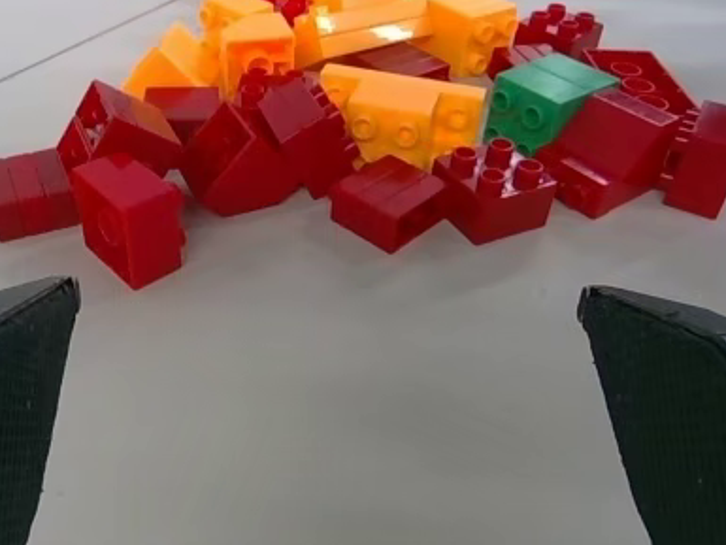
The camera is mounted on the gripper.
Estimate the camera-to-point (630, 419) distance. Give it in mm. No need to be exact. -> 94 millimeters.
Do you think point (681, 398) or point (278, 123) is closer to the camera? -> Point (681, 398).
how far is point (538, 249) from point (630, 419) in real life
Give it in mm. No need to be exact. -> 177 millimeters.
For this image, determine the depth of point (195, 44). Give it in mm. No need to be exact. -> 315 millimeters.
